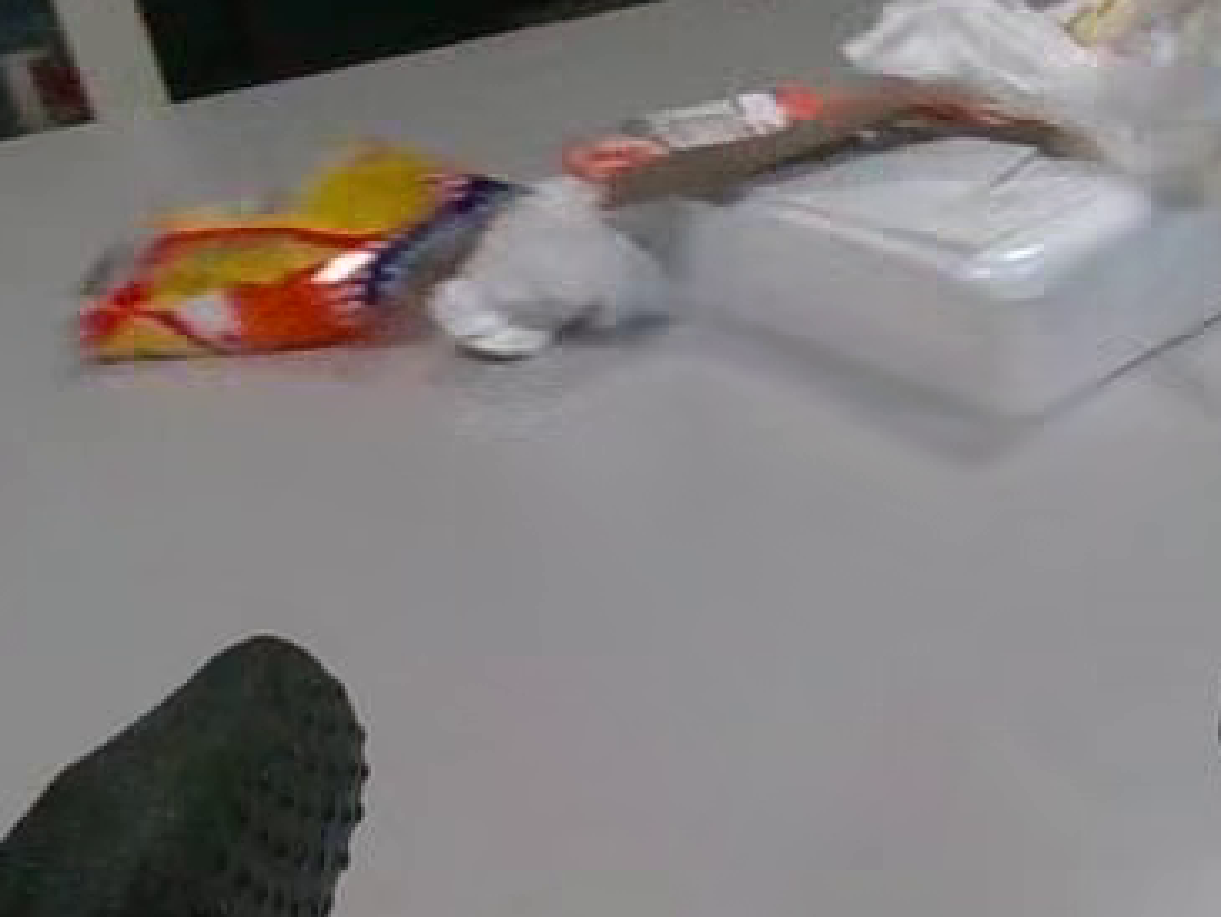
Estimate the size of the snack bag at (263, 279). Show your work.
Actual span ≈ 14.0 cm
Opposite edges: (81, 349), (507, 188)
Span in pixels = √((507 − 81)² + (349 − 188)²) = 455 px
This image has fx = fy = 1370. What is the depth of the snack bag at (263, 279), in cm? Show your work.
Distance from the camera = focal length × actual span ÷ span in pixels = 1370 × 14.0 ÷ 455 = 42.2 cm
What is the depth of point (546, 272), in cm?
37.4
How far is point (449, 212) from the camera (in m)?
0.410
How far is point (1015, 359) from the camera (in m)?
0.311
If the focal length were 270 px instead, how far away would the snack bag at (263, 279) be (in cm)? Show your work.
Distance from the camera = focal length × actual span ÷ span in pixels = 270 × 14.0 ÷ 455 = 8.3 cm
